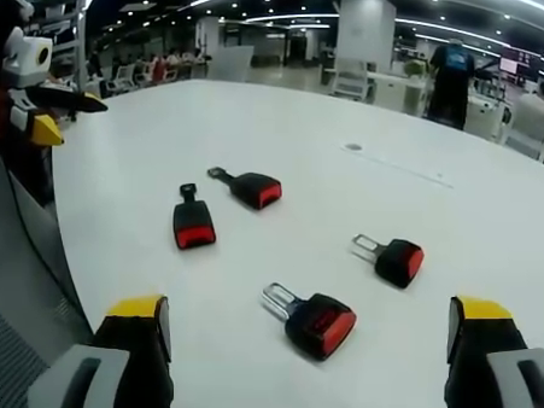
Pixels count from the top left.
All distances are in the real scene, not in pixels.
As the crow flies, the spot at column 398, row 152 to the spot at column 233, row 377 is 64.1 cm.
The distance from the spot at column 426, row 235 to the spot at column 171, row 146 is 59.9 cm.
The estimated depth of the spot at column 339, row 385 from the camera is 16.7 cm.
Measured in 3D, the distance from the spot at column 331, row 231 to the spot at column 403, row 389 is 22.8 cm.
